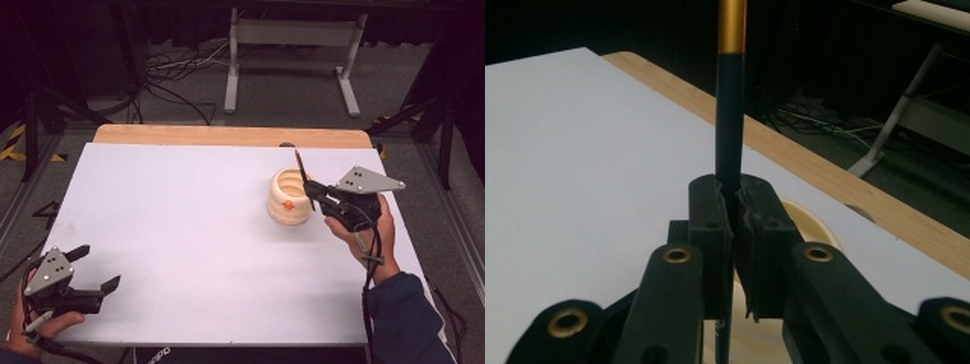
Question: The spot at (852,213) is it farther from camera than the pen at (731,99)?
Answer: yes

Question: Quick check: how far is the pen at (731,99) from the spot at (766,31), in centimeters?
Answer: ~146.7 centimeters

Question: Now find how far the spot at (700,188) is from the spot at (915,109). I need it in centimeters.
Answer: ~173.1 centimeters

